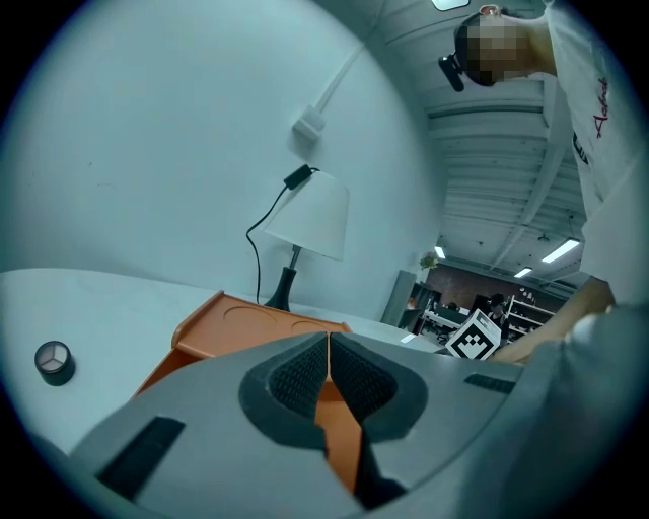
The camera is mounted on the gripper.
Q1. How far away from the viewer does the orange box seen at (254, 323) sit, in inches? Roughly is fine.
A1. It's 8 inches away.

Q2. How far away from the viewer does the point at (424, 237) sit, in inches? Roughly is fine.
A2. It's 52 inches away.

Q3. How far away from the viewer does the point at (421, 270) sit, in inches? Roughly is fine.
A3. It's 48 inches away.

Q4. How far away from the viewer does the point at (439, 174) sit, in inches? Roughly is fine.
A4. It's 54 inches away.

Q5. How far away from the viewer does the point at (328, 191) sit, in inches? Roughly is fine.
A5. It's 12 inches away.

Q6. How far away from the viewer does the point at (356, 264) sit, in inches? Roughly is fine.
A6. It's 29 inches away.

